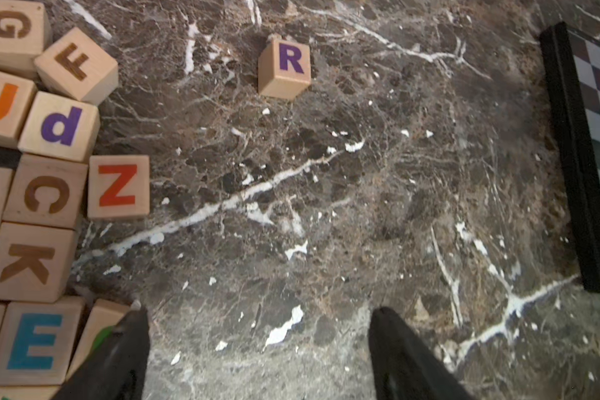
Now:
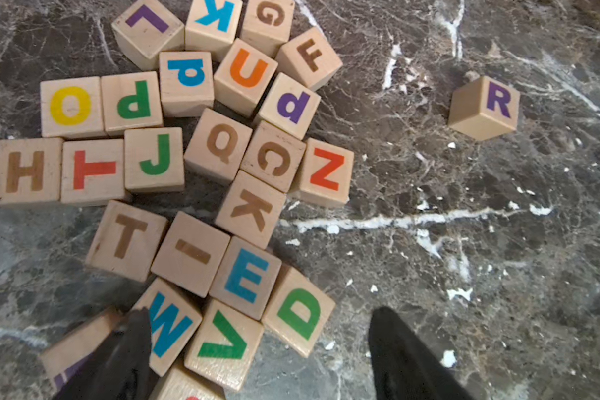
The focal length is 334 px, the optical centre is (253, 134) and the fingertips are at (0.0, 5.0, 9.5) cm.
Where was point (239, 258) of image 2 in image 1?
[22, 326]
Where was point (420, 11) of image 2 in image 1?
out of view
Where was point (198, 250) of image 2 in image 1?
out of view
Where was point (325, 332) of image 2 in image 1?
[167, 348]
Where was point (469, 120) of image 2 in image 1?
[270, 85]
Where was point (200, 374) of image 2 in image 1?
out of view
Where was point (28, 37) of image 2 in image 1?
out of view
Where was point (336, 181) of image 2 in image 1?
[131, 194]
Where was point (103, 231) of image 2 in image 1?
out of view
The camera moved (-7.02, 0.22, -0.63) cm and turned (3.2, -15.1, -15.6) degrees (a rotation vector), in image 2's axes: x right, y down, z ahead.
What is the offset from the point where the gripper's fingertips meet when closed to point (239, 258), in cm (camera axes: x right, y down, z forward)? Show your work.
Same point in image 1: (22, 326)
Lens distortion: small
Corrected for the turn = (22, 326) rotated by (-3.2, 15.1, 15.6) degrees = (91, 270)
Parallax in x = 91 - 239 = -148 px
Pixels from centre = 91 - 253 = -162 px
Depth = (focal length × move right - pixels from centre × move ahead) / parallax = (334 × (-7.02) - (-162) × (-0.63)) / (-148) = (-2344.68 - 102.06) / (-148) = -2446.74 / (-148) = 16.5 cm
Right of the camera ≈ -0.7 cm
Down from the camera ≈ 5.7 cm
From the fingertips = (right, down, depth) - fingertips = (-0.7, 5.7, 16.5) - (0.0, 5.0, 9.5) = (-0.7, 0.7, 7.0) cm
Between the fingers? no
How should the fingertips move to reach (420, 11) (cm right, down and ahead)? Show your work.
Same point in image 1: out of view, so can't triangulate
Depth by eye ≈ 27.1 cm
Right of the camera ≈ 13.6 cm
Down from the camera ≈ -9.4 cm
From the fingertips = (right, down, depth) - fingertips = (13.6, -9.4, 27.1) - (0.0, 5.0, 9.5) = (13.6, -14.4, 17.6) cm
Between the fingers? no
